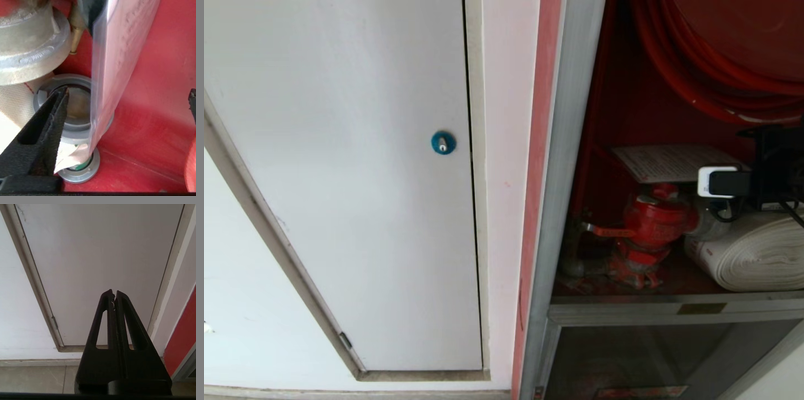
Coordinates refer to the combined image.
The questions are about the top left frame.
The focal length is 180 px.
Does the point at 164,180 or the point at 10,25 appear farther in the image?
the point at 164,180

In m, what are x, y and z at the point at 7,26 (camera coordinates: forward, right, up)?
(0.120, -0.059, 0.046)

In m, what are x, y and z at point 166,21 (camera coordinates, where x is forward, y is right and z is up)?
(0.163, 0.066, 0.074)

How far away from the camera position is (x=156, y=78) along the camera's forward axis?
21.5 cm

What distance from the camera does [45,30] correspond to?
0.467ft

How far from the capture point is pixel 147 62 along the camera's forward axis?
20.5 cm

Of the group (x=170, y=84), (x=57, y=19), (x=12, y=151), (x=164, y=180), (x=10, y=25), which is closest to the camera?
(x=12, y=151)

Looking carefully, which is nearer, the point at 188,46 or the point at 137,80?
the point at 188,46

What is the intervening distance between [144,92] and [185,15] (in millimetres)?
112

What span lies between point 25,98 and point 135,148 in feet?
0.81

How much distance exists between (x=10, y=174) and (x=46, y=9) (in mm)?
119

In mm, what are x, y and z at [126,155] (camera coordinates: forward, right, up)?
(403, 66, -132)

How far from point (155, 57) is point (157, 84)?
1.54 inches

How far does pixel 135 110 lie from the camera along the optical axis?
10.91 inches

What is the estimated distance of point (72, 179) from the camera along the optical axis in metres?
0.39

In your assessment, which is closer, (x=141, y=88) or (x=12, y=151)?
(x=12, y=151)

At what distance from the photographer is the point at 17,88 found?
210 millimetres

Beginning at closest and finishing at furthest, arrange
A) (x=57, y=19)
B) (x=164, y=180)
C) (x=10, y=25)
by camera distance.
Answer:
(x=10, y=25), (x=57, y=19), (x=164, y=180)

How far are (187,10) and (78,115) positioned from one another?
0.17m

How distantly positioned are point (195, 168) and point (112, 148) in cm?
27.3

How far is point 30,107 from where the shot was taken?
8.77 inches

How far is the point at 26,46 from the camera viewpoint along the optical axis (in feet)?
0.45

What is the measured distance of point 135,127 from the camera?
314mm
